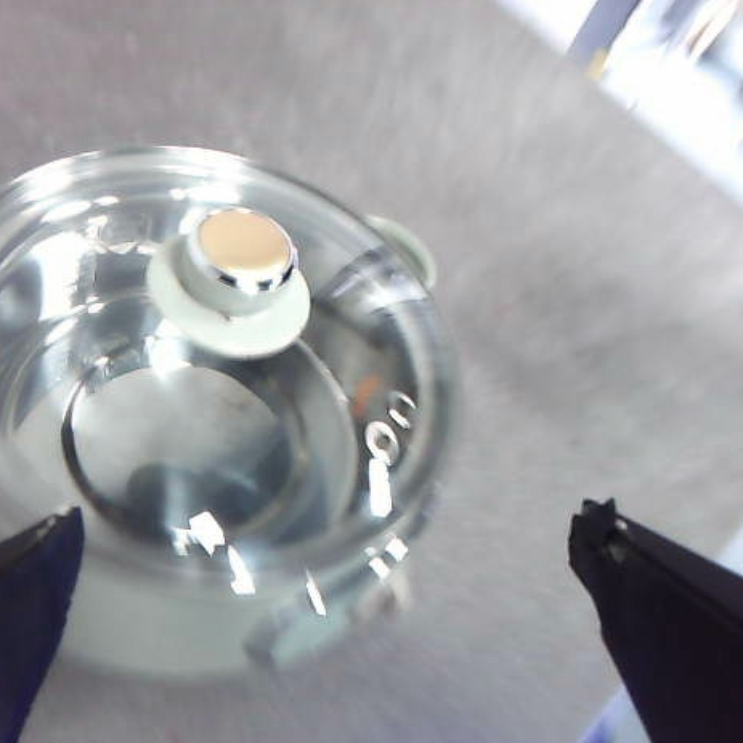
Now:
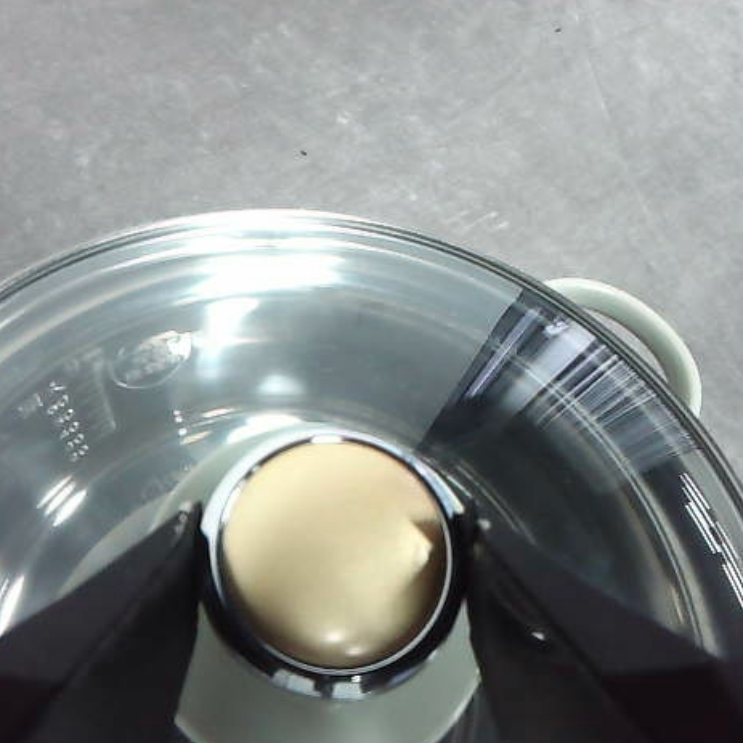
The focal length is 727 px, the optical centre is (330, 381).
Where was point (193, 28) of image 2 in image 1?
[131, 67]
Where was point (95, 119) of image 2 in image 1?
[58, 116]
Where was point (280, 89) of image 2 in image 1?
[193, 115]
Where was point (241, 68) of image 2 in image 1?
[165, 98]
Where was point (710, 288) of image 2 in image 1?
[475, 277]
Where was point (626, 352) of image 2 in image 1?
[394, 251]
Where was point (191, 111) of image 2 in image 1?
[129, 120]
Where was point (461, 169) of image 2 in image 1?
[317, 184]
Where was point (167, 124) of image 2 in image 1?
[111, 126]
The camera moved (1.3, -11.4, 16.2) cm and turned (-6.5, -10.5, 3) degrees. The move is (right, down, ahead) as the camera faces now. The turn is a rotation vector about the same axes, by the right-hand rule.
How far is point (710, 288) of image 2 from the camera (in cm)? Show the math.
Match in image 1: (475, 277)
Lens distortion: small
With the camera's turn undone = (475, 277) rotated by (6.5, 10.5, -3) degrees = (618, 171)
Parallax in y = 171 - 288 = -117 px
Pixels from centre = 171 - 381 = -210 px
Depth = (focal length * move down - pixels from centre * move ahead) / parallax = (727 * (-11.4) - (-210) * 16.2) / (-117) = (-8287.8 - (-3402)) / (-117) = -4885.8 / (-117) = 41.8 cm
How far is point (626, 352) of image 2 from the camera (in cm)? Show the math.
Match in image 1: (394, 251)
Lens distortion: small
With the camera's turn undone = (394, 251) rotated by (6.5, 10.5, -3) degrees = (526, 151)
Parallax in y = 151 - 352 = -201 px
Pixels from centre = 151 - 381 = -230 px
Depth = (focal length * move down - pixels from centre * move ahead) / parallax = (727 * (-11.4) - (-230) * 16.2) / (-201) = (-8287.8 - (-3726)) / (-201) = -4561.8 / (-201) = 22.7 cm
